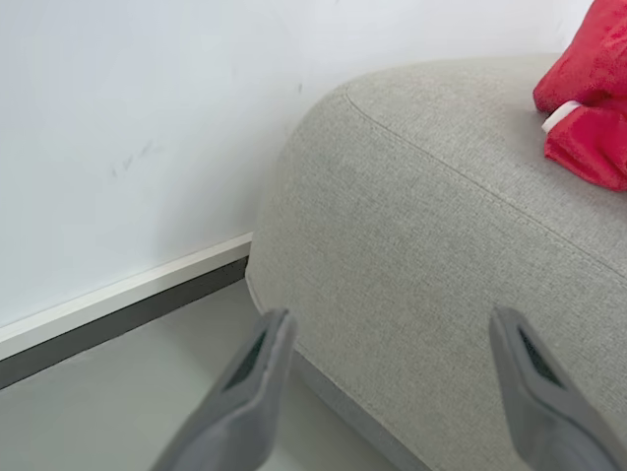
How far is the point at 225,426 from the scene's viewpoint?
7.7 cm

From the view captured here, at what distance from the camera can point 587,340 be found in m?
0.265

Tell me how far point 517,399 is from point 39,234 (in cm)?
42.8

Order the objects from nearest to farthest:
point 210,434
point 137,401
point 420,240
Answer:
1. point 210,434
2. point 420,240
3. point 137,401

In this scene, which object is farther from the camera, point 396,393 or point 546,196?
point 396,393

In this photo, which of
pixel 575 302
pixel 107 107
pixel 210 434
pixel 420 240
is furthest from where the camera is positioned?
pixel 107 107

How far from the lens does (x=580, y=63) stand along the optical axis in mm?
302

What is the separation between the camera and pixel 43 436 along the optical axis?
17.20 inches

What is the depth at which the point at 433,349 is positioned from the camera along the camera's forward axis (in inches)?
12.99

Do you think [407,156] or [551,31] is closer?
[407,156]

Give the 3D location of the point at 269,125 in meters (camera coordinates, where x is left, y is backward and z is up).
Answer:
(0.047, -0.548, 0.119)

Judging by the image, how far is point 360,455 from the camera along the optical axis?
0.482 m

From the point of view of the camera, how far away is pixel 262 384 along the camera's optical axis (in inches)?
3.39

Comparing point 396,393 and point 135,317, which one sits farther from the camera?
point 135,317

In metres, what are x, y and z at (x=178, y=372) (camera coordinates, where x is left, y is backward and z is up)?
(0.144, -0.524, -0.148)

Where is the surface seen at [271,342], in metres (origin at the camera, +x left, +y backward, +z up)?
(0.008, -0.096, -0.021)

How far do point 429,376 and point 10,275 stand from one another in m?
0.348

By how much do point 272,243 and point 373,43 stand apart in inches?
12.29

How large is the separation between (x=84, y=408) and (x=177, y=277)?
162mm

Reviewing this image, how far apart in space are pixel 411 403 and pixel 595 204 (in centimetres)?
19.6

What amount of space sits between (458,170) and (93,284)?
36.5 cm

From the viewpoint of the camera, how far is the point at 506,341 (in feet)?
0.289

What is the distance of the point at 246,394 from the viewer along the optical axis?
8.4 centimetres
